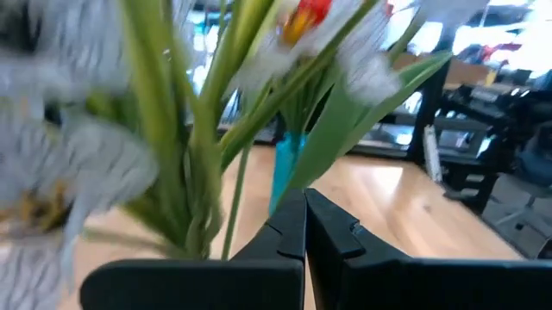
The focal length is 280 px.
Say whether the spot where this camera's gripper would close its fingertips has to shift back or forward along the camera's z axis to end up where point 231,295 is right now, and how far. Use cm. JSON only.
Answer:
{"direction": "back", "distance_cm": 7.4}

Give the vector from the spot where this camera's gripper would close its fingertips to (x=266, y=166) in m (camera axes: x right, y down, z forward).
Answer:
(-0.035, 0.001, 0.496)

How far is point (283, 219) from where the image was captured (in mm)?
79

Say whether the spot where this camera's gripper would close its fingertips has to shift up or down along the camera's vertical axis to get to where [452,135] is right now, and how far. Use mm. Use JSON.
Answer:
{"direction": "up", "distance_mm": 82}

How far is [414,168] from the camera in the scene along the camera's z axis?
742 millimetres

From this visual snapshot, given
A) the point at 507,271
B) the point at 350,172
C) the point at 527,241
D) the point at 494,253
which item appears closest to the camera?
the point at 507,271

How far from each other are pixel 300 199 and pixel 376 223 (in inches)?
15.24

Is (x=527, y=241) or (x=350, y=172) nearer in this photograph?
(x=350, y=172)

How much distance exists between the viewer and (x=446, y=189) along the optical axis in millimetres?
625

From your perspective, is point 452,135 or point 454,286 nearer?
point 454,286

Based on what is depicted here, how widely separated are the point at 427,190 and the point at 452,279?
65.0cm

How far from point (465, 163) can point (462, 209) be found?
0.31 metres

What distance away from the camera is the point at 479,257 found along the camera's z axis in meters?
0.39

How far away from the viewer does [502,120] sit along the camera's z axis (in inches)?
30.09

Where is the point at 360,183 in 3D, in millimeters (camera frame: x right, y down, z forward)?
(175, 56, 591)

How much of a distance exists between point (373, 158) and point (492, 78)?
2.89m

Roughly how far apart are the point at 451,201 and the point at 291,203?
60.4 centimetres

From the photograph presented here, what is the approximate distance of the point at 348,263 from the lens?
0.192ft

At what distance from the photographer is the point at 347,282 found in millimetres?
60

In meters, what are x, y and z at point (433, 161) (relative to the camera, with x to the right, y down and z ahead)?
(0.396, 0.010, 0.710)

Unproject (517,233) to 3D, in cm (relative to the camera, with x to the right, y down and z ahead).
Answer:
(195.1, 62.2, 225.1)

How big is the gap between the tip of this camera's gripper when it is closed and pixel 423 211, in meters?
0.48

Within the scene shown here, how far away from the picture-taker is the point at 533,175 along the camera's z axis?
6.585 feet

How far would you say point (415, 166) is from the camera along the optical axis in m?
0.75

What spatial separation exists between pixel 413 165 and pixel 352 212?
1.262ft

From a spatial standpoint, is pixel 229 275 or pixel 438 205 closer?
pixel 229 275

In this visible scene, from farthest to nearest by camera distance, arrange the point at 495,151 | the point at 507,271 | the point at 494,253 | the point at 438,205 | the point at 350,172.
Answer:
the point at 495,151, the point at 350,172, the point at 438,205, the point at 494,253, the point at 507,271
